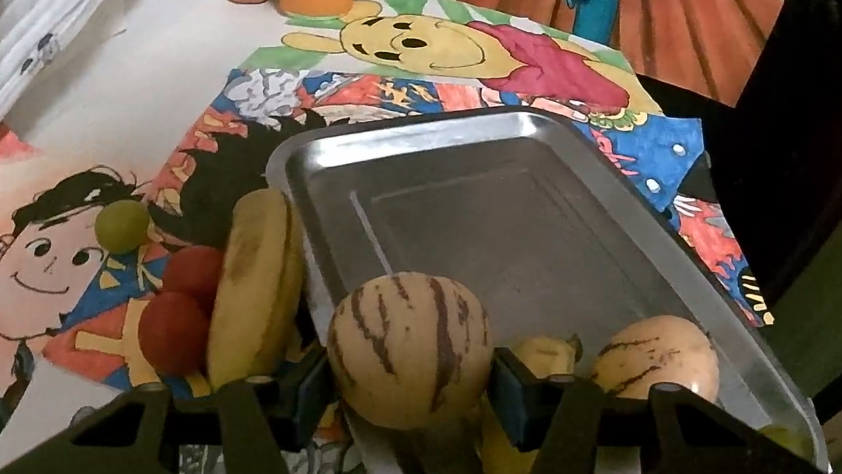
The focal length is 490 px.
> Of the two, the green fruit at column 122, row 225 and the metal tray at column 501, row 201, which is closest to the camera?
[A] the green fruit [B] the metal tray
[A] the green fruit
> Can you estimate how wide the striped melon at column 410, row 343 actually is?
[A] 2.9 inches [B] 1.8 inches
[B] 1.8 inches
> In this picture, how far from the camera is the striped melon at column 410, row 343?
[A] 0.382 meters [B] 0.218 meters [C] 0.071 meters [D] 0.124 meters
[D] 0.124 meters
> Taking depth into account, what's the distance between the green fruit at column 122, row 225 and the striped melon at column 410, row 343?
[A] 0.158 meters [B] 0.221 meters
[A] 0.158 meters
